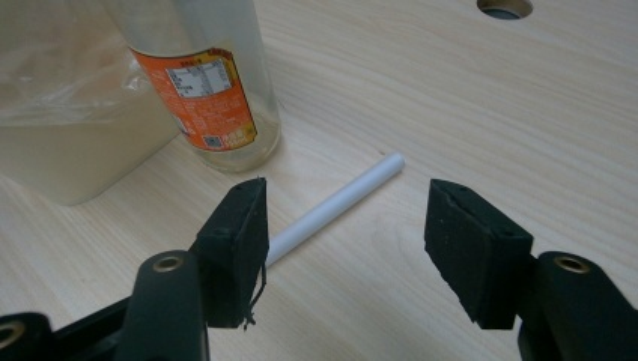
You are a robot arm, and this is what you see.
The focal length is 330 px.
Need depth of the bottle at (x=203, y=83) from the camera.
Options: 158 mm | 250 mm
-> 158 mm
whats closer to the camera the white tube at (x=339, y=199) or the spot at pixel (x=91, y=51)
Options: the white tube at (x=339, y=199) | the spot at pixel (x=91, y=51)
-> the spot at pixel (x=91, y=51)
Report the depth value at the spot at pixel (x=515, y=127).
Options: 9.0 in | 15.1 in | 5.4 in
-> 9.0 in
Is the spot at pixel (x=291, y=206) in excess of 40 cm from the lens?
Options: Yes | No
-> No
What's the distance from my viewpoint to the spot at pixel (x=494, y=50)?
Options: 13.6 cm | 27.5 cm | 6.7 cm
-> 27.5 cm
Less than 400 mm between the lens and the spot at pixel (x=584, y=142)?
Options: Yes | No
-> Yes
